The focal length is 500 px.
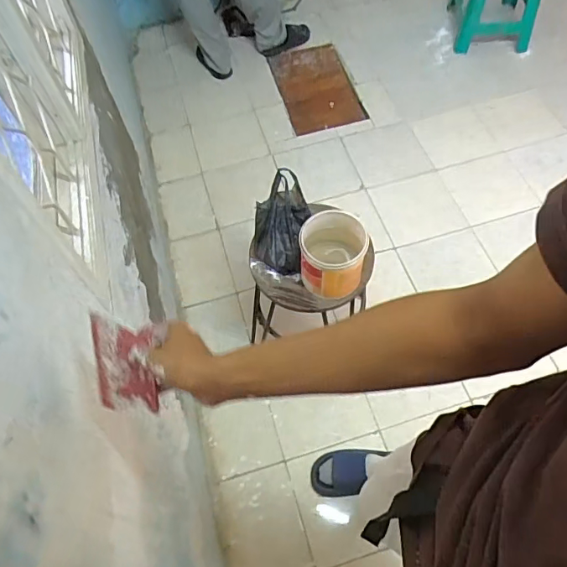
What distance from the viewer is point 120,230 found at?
3.978 feet

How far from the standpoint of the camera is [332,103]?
94.34 inches

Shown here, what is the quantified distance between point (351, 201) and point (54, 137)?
1.099 meters

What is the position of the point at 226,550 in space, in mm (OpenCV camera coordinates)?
(-154, 725, 1345)

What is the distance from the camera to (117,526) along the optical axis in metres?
0.693

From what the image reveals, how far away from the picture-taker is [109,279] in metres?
1.004

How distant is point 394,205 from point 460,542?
1612 millimetres

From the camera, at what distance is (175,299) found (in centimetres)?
165.6

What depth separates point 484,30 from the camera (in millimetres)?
2333

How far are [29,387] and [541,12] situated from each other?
2.584 metres

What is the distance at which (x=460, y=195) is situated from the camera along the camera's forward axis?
6.182ft

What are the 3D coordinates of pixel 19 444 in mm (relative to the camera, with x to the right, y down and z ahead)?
(-266, 162, 501)

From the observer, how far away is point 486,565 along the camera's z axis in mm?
359

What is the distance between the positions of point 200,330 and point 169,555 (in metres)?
0.842

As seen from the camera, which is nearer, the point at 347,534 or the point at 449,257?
the point at 347,534

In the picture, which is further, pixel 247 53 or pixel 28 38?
pixel 247 53

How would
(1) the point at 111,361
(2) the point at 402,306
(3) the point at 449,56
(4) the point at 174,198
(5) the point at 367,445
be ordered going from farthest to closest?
(3) the point at 449,56, (4) the point at 174,198, (5) the point at 367,445, (1) the point at 111,361, (2) the point at 402,306

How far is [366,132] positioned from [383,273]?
68.4 centimetres

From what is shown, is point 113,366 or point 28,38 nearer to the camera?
point 113,366

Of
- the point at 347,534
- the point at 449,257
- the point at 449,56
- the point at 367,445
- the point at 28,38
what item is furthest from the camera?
the point at 449,56

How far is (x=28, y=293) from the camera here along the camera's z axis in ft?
2.027

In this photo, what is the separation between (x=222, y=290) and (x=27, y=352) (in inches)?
45.87

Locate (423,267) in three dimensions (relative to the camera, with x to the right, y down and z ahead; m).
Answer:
(0.488, -0.057, 1.734)
